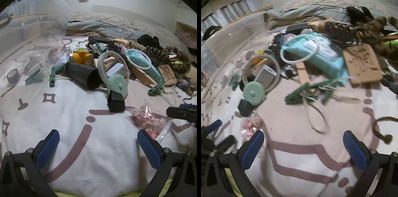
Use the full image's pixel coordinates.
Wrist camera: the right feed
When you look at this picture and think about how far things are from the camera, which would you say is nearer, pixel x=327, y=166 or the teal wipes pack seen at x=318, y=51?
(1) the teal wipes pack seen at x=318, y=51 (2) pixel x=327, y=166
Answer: 2
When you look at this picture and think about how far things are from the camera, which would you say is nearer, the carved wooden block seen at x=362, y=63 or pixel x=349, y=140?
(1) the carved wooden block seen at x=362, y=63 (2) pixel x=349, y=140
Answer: 2
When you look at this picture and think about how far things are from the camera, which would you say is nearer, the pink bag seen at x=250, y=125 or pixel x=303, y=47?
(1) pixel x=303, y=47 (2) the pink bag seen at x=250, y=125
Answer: 2
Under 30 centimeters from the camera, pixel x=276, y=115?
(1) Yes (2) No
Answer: 1
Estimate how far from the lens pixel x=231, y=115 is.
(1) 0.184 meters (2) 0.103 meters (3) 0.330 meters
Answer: 1
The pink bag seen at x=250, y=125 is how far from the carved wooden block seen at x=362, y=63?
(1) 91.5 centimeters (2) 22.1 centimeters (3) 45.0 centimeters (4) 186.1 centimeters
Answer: 2
